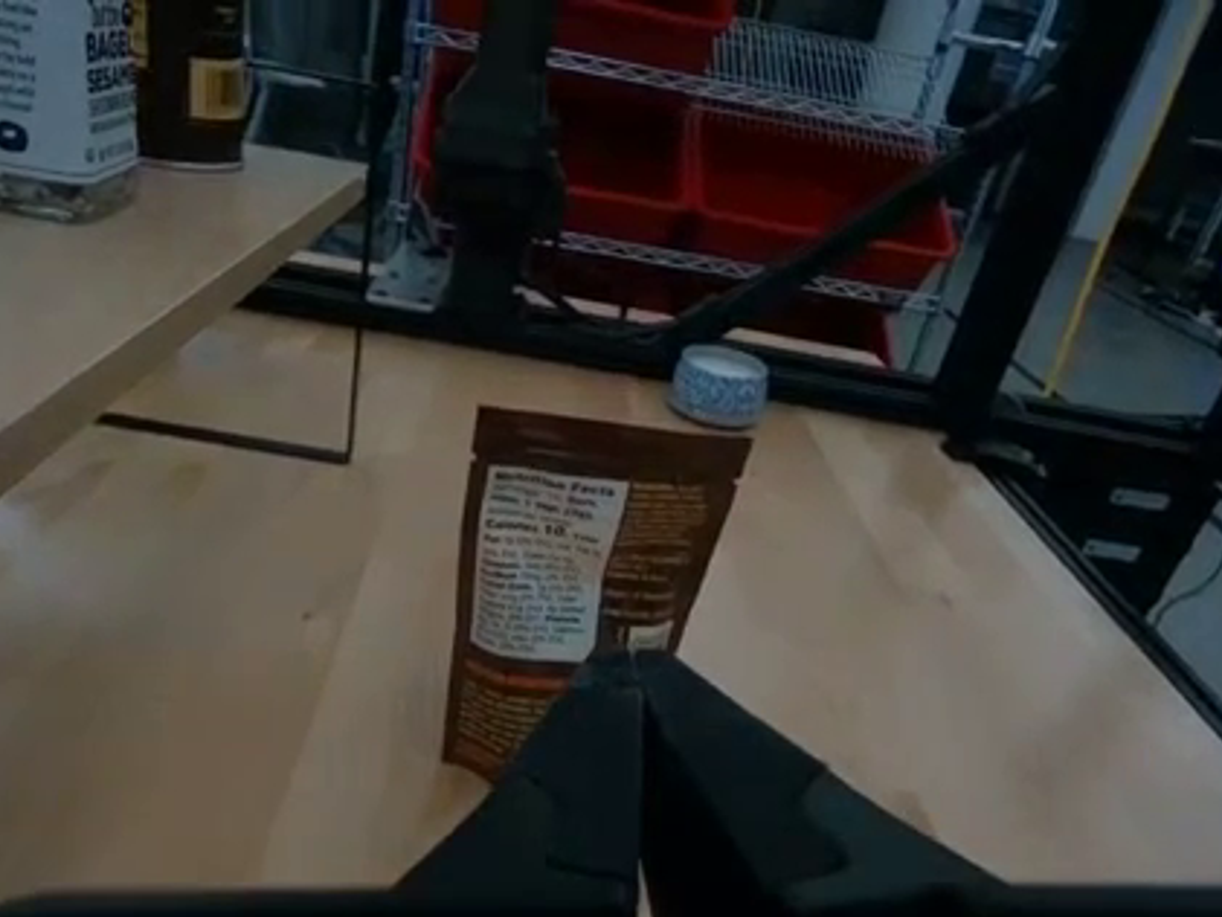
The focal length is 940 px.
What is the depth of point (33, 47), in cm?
24.1
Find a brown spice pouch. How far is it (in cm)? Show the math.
Location: (599, 497)
Opposite edges: (460, 588), (685, 616)
Span in the image = √((685 - 460)² + (616 - 588)²) = 227 px
Physical span ≈ 7.2 cm
Distance = focal length · physical span / span in the image = 940 · 7.2 / 227 = 29.8 cm
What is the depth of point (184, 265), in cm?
25.0
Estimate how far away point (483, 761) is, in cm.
30.9
